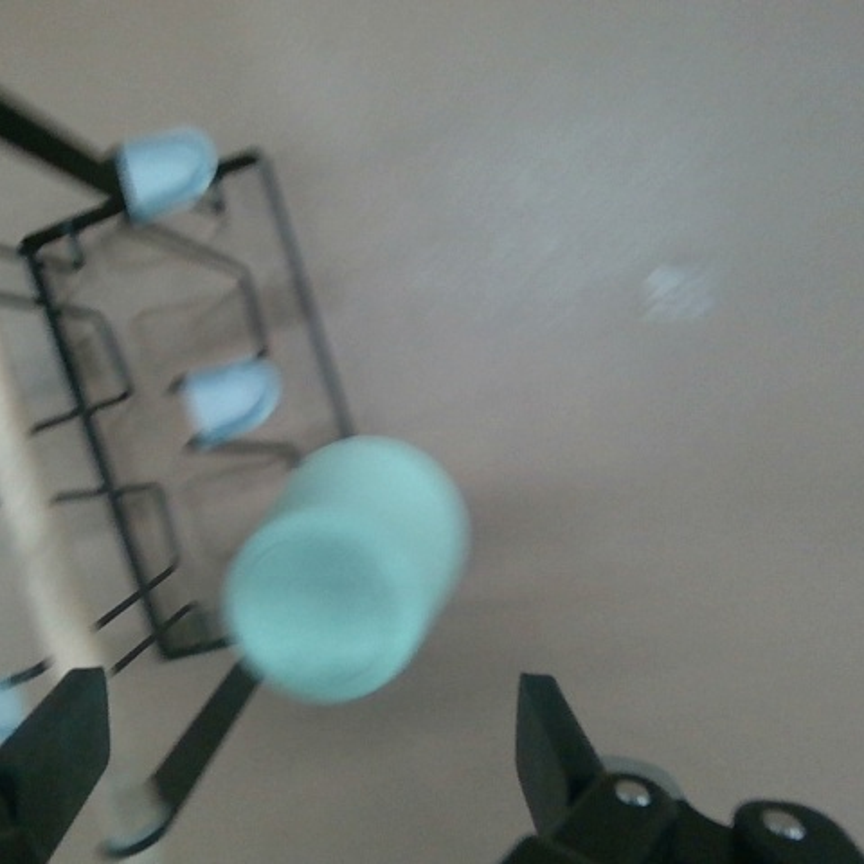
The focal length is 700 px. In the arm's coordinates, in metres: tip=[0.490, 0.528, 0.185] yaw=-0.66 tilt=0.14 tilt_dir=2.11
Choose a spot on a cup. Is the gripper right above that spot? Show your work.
Cup: pixel (346, 569)
Where the gripper would land: (343, 632)
Error right in the image ≈ 0.001 m
Error up in the image ≈ 0.018 m
Image right, in the arm's axes = (cos(yaw), sin(yaw)) = (cos(-0.66), sin(-0.66)) = (0.790, -0.613)
Image up, in the arm's axes = (-sin(yaw), cos(yaw)) = (0.613, 0.790)
Move = error right × image right + error up × image up = 0.001 × (0.790, -0.613) + 0.018 × (0.613, 0.790) = (0.012, 0.014) m
Target = tip + move = (0.490, 0.528) + (0.012, 0.014) = (0.502, 0.542) m
Length of the move = √(0.012² + 0.014²) = 0.018 m
Lined up (within 0.02 m)? 0.018 < 0.02, so yes
